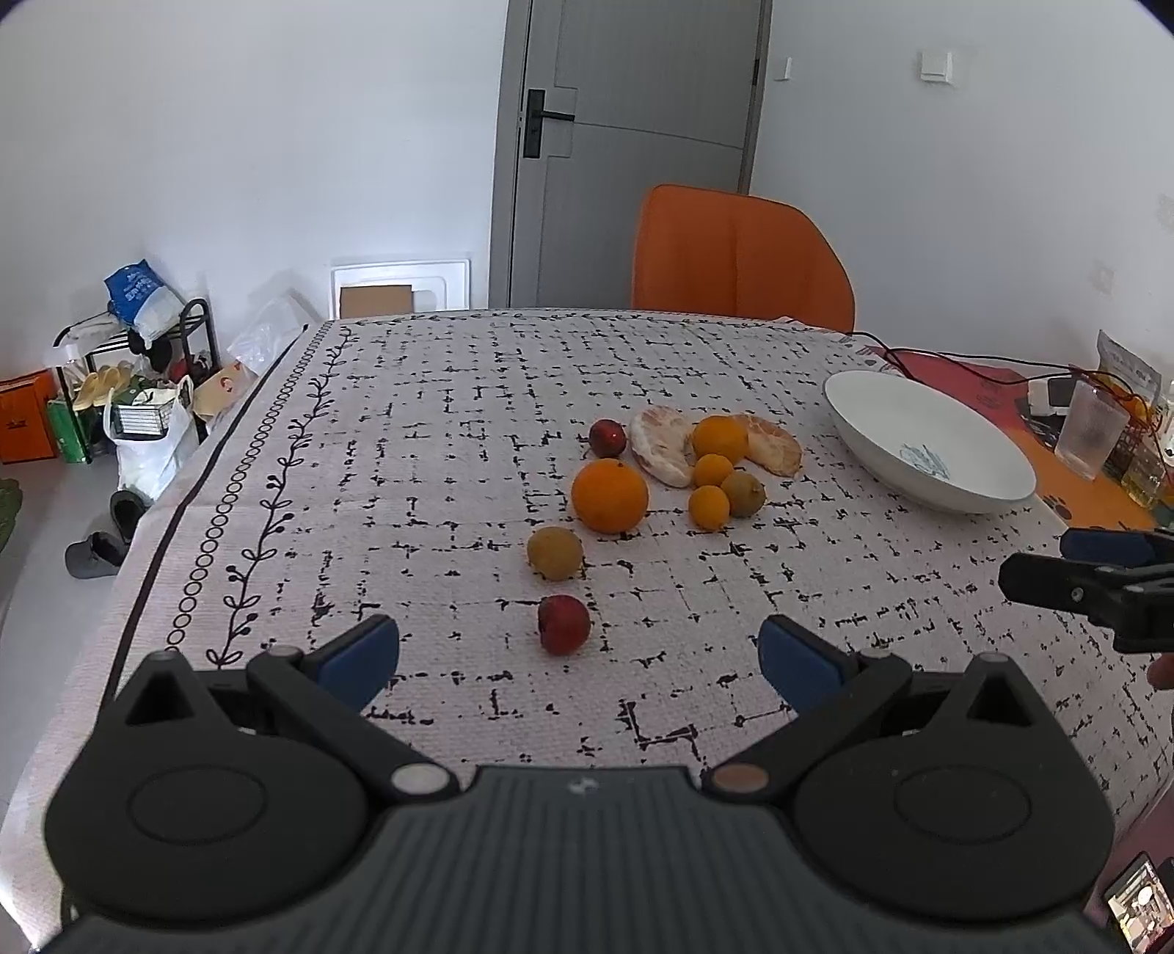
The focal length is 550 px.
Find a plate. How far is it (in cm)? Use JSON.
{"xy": [927, 445], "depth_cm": 42.6}
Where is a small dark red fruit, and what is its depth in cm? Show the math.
Pixel: (564, 621)
Edge pixels: (564, 595), (564, 654)
Size in the image = 654 − 595 = 59 px
True size ≈ 2.5 cm
Depth = focal length × true size / size in the image = 550 × 2.5 / 59 = 23.3 cm
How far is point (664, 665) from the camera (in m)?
0.228
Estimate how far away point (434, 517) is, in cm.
29.5
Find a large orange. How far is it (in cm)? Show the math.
Pixel: (609, 494)
Edge pixels: (571, 496), (648, 496)
Size in the image = 648 − 571 = 77 px
True size ≈ 4.1 cm
Depth = focal length × true size / size in the image = 550 × 4.1 / 77 = 29.3 cm
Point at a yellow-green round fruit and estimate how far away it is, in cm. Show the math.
Pixel: (552, 548)
Edge pixels: (527, 553), (582, 553)
Size in the image = 582 − 527 = 55 px
True size ≈ 2.7 cm
Depth = focal length × true size / size in the image = 550 × 2.7 / 55 = 27.0 cm
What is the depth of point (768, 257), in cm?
91.8
